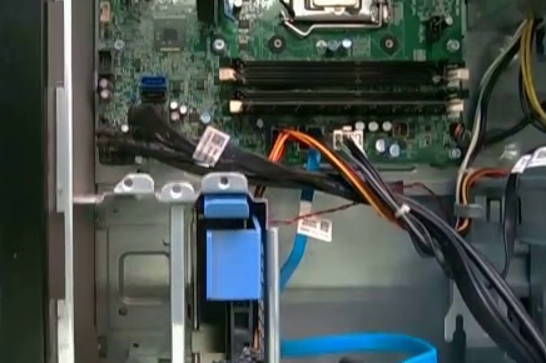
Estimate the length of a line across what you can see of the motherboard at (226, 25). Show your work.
True span ≈ 24.4 cm
Edge pixels: (98, 25), (462, 25)
Span in pixels = 462 − 98 = 364 px
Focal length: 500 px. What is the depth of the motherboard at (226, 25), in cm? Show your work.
Depth = focal length × true span / span in pixels = 500 × 24.4 / 364 = 33.5 cm
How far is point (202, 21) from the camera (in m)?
0.328
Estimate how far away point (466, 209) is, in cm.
30.4
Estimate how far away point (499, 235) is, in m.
0.278
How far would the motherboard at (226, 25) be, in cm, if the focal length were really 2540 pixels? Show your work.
Depth = focal length × true span / span in pixels = 2540 × 24.4 / 364 = 170.3 cm
